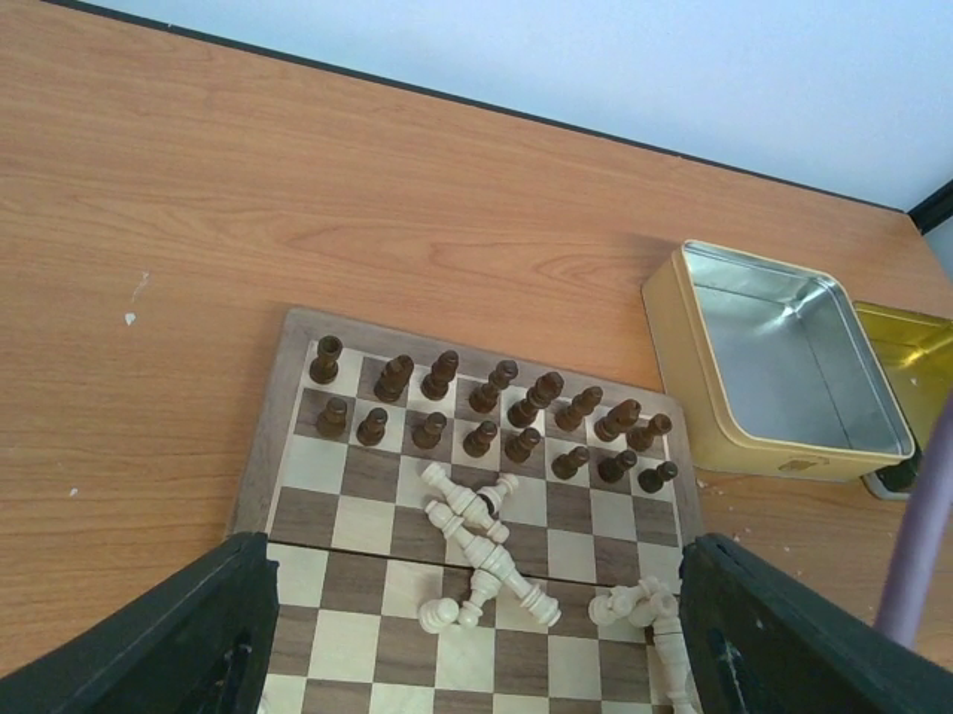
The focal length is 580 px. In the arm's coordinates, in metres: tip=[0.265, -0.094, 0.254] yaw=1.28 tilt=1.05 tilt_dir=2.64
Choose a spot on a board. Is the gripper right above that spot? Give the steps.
Board: pixel (362, 557)
Spot straight below the gripper: (316, 678)
Error right in the picture: about 0.016 m
Error up in the picture: about 0.056 m
Picture right, in the arm's axes = (cos(yaw), sin(yaw)) = (cos(1.28), sin(1.28)) = (0.287, 0.958)
Picture up, in the arm's axes = (-sin(yaw), cos(yaw)) = (-0.958, 0.287)
Move = error right * picture right + error up * picture up = 0.016 * (0.287, 0.958) + 0.056 * (-0.958, 0.287) = (-0.049, 0.031) m
New position = tip + move = (0.265, -0.094) + (-0.049, 0.031) = (0.216, -0.063) m
Length of the move = sqrt((-0.049)^2 + 0.031^2) = 0.058 m
Lined up (within 0.02 m)? 0.058 >= 0.02, so no
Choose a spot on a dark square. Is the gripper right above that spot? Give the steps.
Dark square: pixel (521, 668)
Spot straight below the gripper: (316, 678)
Error right in the picture: about 0.104 m
Error up in the picture: about 0.008 m
Picture right, in the arm's axes = (cos(yaw), sin(yaw)) = (cos(1.28), sin(1.28)) = (0.287, 0.958)
Picture up, in the arm's axes = (-sin(yaw), cos(yaw)) = (-0.958, 0.287)
Move = error right * picture right + error up * picture up = 0.104 * (0.287, 0.958) + 0.008 * (-0.958, 0.287) = (0.022, 0.102) m
New position = tip + move = (0.265, -0.094) + (0.022, 0.102) = (0.287, 0.008) m
Length of the move = sqrt(0.022^2 + 0.102^2) = 0.104 m
Lined up (within 0.02 m)? 0.104 >= 0.02, so no
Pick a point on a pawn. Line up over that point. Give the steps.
Pawn: pixel (614, 467)
Spot straight below the gripper: (316, 678)
Error right in the picture: about 0.163 m
Error up in the picture: about 0.121 m
Picture right, in the arm's axes = (cos(yaw), sin(yaw)) = (cos(1.28), sin(1.28)) = (0.287, 0.958)
Picture up, in the arm's axes = (-sin(yaw), cos(yaw)) = (-0.958, 0.287)
Move = error right * picture right + error up * picture up = 0.163 * (0.287, 0.958) + 0.121 * (-0.958, 0.287) = (-0.069, 0.191) m
New position = tip + move = (0.265, -0.094) + (-0.069, 0.191) = (0.196, 0.097) m
Length of the move = sqrt((-0.069)^2 + 0.191^2) = 0.203 m
Lined up already (within 0.02 m)? 0.203 >= 0.02, so no
